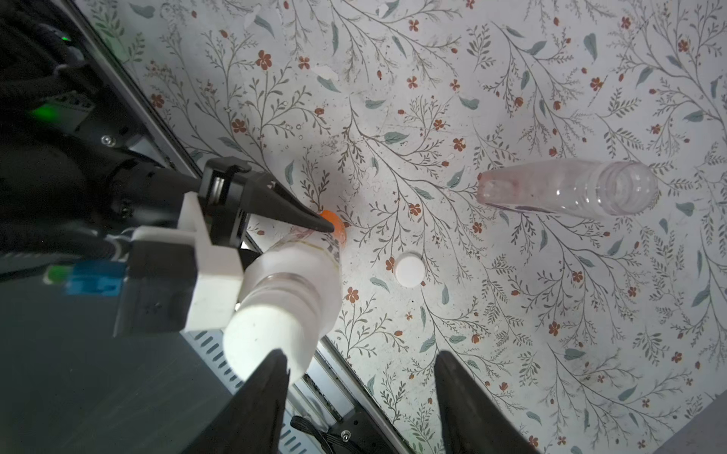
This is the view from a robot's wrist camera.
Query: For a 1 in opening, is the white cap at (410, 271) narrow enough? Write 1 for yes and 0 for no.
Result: 0
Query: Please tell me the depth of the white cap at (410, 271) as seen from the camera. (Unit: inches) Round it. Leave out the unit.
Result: 13
